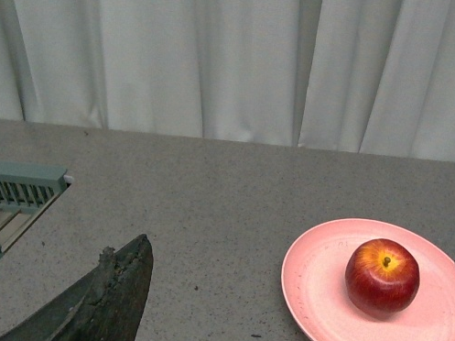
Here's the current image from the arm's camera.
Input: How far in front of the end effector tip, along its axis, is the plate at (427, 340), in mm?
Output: 175mm.
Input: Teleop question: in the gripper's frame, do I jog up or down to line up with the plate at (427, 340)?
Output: Down.
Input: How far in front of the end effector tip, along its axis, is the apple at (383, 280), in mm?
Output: 196mm.
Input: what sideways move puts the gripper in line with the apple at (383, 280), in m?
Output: Right: 0.110m.
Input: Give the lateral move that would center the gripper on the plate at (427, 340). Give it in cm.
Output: Right: 16.4cm.
